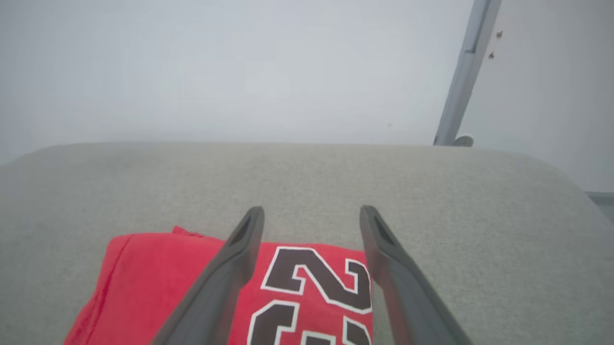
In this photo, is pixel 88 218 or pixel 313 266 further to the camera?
pixel 88 218

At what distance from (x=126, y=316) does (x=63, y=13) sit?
0.68 metres

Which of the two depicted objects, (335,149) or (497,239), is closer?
(497,239)

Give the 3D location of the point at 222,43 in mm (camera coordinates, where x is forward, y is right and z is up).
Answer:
(504, -182, 272)

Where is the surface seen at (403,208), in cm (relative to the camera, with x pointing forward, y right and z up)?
(27.4, 11.2, -4.5)

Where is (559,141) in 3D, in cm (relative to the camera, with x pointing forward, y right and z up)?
(54.7, 60.7, 6.8)

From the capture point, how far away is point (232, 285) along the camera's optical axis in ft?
0.24

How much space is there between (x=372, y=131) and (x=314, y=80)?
0.19m

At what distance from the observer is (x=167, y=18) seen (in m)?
0.48

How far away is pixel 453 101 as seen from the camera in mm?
526

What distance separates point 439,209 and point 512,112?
1.444 ft

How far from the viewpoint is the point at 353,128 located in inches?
23.23

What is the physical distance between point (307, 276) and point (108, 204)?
33.6 cm

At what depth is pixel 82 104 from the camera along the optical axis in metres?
0.64

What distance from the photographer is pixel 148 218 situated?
0.31 meters

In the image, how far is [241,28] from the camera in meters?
0.48

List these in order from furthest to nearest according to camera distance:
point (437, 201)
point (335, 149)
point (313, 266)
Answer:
point (335, 149) → point (437, 201) → point (313, 266)

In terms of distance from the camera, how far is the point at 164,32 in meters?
0.50

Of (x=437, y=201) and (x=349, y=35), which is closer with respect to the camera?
(x=437, y=201)

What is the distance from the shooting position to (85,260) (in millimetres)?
265

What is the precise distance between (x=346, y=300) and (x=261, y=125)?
20.40 inches

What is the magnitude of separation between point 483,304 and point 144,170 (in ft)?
1.60

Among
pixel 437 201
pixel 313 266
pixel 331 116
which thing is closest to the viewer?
pixel 313 266
